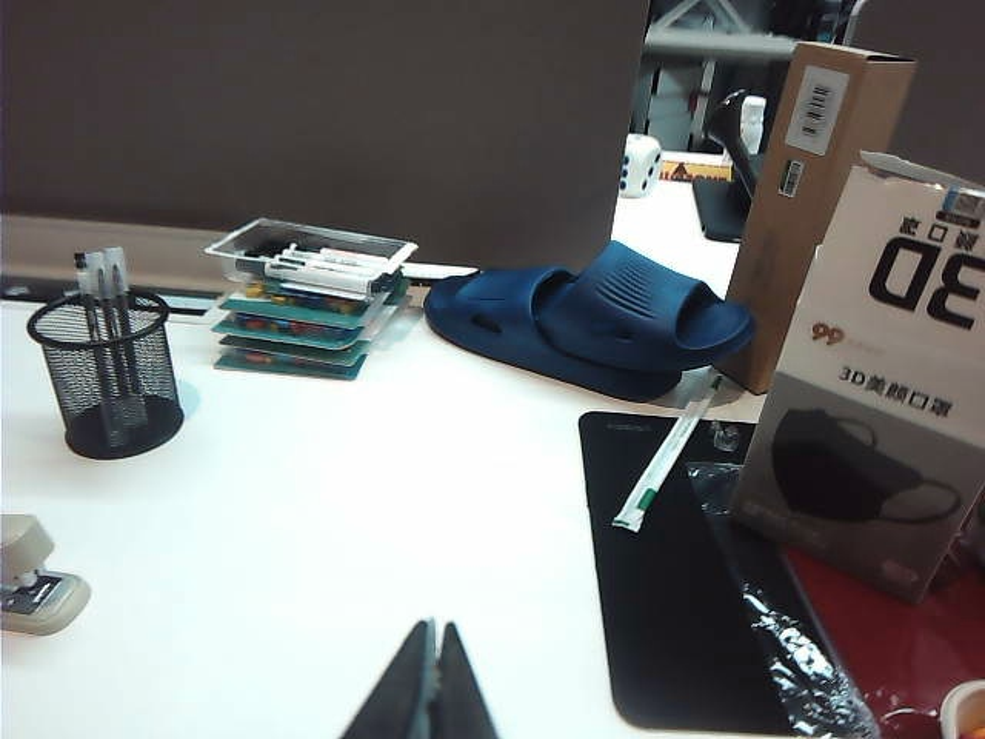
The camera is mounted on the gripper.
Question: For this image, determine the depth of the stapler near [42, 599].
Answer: 39.6 cm

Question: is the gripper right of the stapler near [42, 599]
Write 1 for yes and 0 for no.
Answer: 1

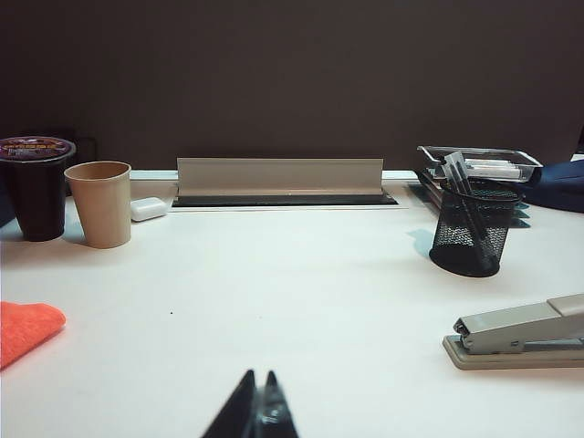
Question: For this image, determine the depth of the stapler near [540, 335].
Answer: 34.9 cm

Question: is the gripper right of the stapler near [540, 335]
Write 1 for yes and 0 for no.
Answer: 0

